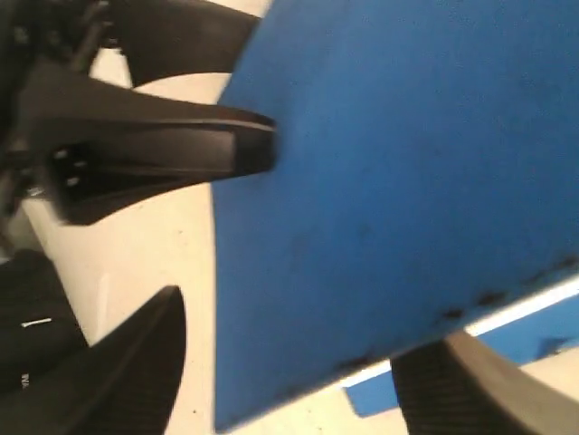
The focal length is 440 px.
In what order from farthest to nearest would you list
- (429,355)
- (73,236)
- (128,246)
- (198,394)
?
(73,236)
(128,246)
(198,394)
(429,355)

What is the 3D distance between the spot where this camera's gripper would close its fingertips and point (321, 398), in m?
0.11

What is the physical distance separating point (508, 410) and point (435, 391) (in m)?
0.02

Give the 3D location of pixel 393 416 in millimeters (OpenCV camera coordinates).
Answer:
(42, 87, 180)

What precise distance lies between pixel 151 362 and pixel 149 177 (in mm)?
58

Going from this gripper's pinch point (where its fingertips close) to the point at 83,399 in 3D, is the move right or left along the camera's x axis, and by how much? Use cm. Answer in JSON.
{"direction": "left", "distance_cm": 3.0}

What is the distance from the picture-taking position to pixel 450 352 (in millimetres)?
84

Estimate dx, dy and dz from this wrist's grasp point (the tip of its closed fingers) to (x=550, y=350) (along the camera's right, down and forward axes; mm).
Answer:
(78, 13, 12)

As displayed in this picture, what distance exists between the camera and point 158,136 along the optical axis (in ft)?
0.41

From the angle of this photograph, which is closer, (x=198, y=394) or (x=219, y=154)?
(x=219, y=154)

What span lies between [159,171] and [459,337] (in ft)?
0.30

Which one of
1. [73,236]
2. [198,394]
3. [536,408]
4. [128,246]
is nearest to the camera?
[536,408]

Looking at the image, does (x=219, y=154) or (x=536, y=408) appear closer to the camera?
(x=536, y=408)

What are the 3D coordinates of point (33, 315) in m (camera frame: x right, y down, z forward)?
(-0.272, 0.125, 0.481)

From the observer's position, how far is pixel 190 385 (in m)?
0.31

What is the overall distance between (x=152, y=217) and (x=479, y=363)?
12.36 inches

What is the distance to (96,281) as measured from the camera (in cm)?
47.2

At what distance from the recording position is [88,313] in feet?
1.62

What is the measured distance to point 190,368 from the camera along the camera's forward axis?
313 millimetres

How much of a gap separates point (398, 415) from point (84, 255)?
426 mm

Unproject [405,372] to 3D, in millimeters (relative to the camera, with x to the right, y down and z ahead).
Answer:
(27, 39, 101)

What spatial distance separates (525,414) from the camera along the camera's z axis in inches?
2.50

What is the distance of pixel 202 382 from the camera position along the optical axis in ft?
0.99

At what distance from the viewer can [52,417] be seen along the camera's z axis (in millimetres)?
62

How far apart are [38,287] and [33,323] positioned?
0.05 metres

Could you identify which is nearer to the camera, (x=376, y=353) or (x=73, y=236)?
(x=376, y=353)

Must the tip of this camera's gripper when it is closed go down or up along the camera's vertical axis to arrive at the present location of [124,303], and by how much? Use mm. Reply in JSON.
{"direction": "down", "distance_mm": 63}
